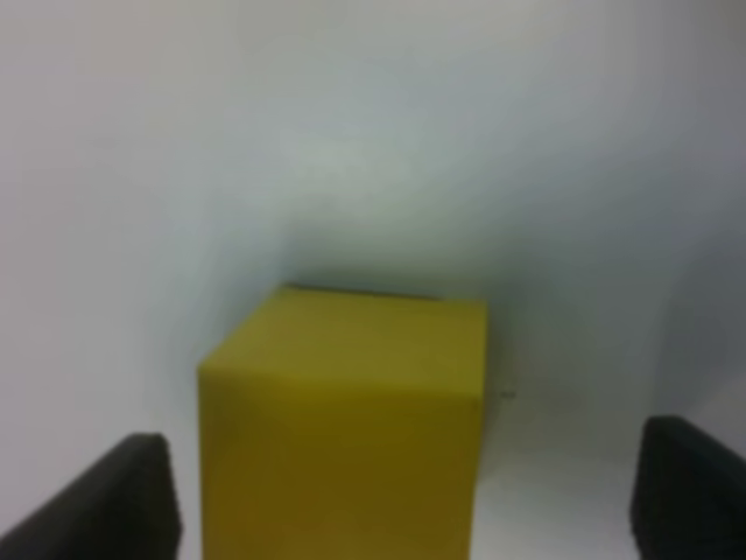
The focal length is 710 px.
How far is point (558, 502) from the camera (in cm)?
13.0
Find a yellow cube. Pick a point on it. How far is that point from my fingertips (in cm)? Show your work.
Where the fingertips would meet: at (390, 457), depth ≈ 12.0 cm
Yellow cube: at (351, 421), depth ≈ 9.5 cm
Forward = object depth - fingertip depth = 9.5 - 12.0 = -2.5 cm
Right of the fingertips ≈ -0.6 cm
Down from the fingertips ≈ -1.1 cm
Straight-line distance = √(forward² + right² + down²) = √((-2.5)² + (-0.6)² + (-1.1)²) = 2.8 cm
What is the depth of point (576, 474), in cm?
12.8
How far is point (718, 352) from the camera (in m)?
0.120
